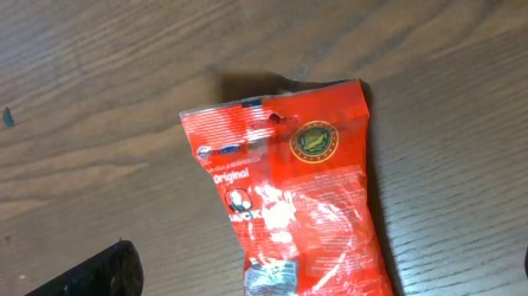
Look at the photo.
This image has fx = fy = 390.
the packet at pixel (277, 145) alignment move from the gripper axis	left 2.8 centimeters, down 3.5 centimeters
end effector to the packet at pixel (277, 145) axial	13.4 centimeters
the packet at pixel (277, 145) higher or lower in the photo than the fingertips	higher
